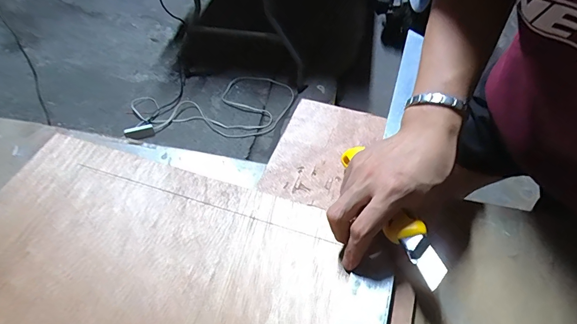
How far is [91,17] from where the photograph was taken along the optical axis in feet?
6.88

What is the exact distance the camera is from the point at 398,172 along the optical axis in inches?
11.81

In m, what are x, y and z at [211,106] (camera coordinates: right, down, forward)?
(-0.340, -0.244, 1.586)

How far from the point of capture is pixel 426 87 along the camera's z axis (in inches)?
13.78

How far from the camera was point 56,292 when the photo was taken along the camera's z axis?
12.14 inches

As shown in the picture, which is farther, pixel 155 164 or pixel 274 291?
pixel 155 164

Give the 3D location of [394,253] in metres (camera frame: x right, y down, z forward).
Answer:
(0.098, 0.084, 0.328)

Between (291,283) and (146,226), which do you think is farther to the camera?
(146,226)

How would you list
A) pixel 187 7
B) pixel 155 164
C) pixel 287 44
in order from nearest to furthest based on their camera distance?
pixel 155 164, pixel 287 44, pixel 187 7

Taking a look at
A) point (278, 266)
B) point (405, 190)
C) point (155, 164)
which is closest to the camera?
point (405, 190)

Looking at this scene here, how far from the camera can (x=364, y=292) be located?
12.13 inches

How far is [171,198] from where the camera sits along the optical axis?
369 millimetres

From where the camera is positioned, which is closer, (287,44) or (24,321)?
(24,321)

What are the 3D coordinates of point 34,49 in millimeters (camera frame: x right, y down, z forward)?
(-1324, -586, 1876)

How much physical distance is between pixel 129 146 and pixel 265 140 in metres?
1.05

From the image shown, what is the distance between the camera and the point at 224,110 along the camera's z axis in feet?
5.19

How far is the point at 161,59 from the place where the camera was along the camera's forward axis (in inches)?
71.35

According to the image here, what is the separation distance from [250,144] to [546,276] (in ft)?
3.92

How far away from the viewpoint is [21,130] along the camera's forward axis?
0.44 meters

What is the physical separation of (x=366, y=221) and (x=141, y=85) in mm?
1604

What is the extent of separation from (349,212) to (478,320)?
0.15m

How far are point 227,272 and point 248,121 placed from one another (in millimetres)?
1260

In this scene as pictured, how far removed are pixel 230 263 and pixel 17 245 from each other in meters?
0.20
